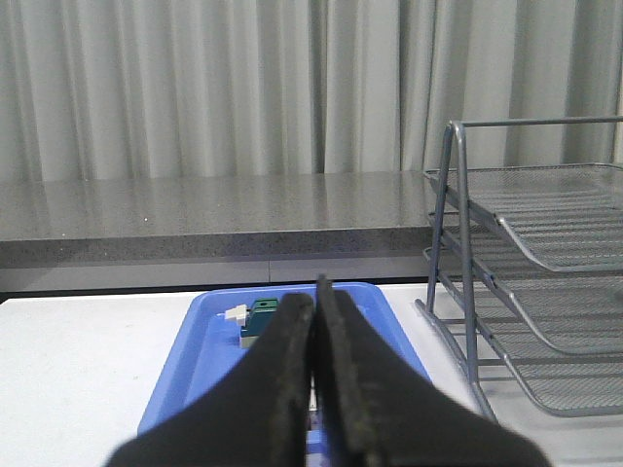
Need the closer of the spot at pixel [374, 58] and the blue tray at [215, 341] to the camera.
the blue tray at [215, 341]
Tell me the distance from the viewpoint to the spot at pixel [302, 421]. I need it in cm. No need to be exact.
8 cm
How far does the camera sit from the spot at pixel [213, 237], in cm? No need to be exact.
74 cm
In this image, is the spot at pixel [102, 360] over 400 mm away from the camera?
yes
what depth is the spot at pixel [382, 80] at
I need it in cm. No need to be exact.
124 cm
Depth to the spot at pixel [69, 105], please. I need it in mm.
1320 mm
